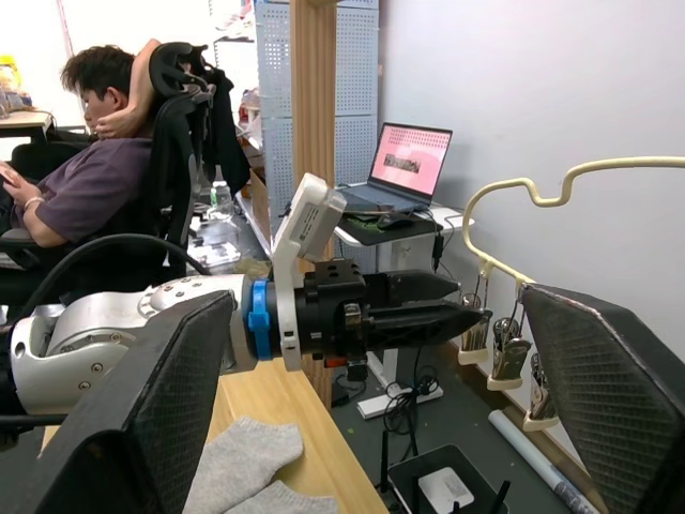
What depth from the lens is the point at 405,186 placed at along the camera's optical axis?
1477 mm

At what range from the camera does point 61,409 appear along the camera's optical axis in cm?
21.6

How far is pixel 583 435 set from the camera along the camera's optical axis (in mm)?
80

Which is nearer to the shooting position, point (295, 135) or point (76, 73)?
point (295, 135)

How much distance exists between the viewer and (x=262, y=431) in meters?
0.45

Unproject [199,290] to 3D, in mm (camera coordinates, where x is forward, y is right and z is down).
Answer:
(253, -86, 22)

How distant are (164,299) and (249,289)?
0.05 metres

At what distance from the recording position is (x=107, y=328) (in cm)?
22.4

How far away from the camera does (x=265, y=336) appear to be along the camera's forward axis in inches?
9.69

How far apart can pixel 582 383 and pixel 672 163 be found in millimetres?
126

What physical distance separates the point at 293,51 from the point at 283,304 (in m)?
0.31

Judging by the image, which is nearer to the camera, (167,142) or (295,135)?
(295,135)

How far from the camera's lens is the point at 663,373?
0.06 meters

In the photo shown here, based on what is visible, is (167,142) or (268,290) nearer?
(268,290)

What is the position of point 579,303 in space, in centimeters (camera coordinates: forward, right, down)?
(8.2, 4.7, 1.0)

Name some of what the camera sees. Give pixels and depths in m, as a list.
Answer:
- laptop (407, 161): 1.486 m
- person (75, 161): 1.179 m

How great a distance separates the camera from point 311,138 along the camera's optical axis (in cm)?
45.9

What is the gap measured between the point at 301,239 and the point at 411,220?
1.00m
